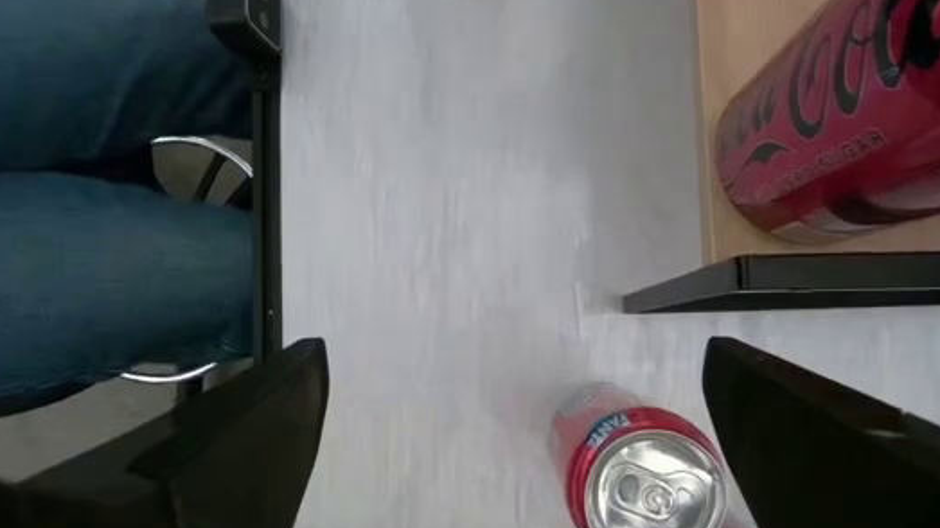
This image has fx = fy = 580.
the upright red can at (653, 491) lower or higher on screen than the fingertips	lower
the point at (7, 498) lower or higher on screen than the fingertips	lower
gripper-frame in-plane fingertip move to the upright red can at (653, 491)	0.062 meters right, then 0.103 meters down
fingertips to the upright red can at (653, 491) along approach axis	0.085 meters
